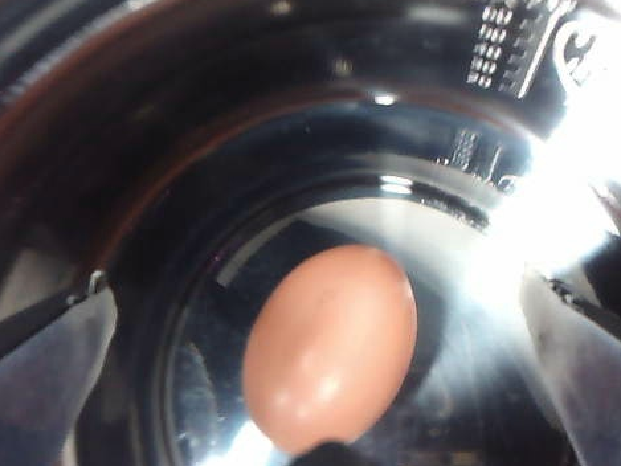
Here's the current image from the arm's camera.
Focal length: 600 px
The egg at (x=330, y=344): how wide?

4.2 cm

